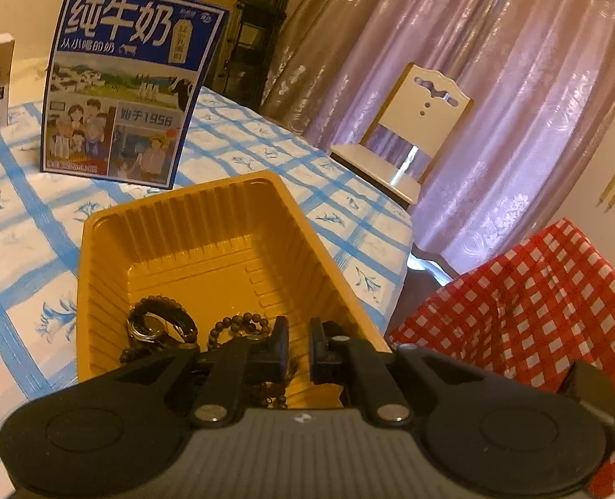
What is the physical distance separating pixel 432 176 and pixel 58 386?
64.56 inches

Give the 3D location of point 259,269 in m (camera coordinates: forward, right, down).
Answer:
(0.330, -0.051, 0.021)

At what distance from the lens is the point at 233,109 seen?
85.1cm

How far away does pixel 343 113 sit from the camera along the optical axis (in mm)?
1557

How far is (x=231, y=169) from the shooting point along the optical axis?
1.831ft

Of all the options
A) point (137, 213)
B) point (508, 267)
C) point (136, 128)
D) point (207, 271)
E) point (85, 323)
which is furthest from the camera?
point (508, 267)

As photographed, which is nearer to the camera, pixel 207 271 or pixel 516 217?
pixel 207 271

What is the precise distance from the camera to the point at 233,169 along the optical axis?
1.845ft

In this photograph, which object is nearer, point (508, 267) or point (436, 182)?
point (508, 267)

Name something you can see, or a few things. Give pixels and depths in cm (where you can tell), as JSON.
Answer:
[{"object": "thin bead chain", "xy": [236, 325]}, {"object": "blue-checked tablecloth", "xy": [15, 250]}, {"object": "blue milk carton", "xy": [127, 92], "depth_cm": 31.4}, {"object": "red checked cloth", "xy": [540, 309], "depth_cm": 51.5}, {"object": "yellow plastic tray", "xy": [177, 200], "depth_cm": 29.3}, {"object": "white chair", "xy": [415, 121], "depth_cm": 134.2}]

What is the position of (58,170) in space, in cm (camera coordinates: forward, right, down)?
(33.5, -36.5, -11.7)

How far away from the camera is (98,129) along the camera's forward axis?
329 mm

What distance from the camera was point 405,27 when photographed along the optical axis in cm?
122.3

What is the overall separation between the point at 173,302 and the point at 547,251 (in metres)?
0.792

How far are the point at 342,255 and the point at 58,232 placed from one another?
1.355 feet

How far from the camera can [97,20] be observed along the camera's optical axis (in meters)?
0.230

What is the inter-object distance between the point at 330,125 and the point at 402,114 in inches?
16.25

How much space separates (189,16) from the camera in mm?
277
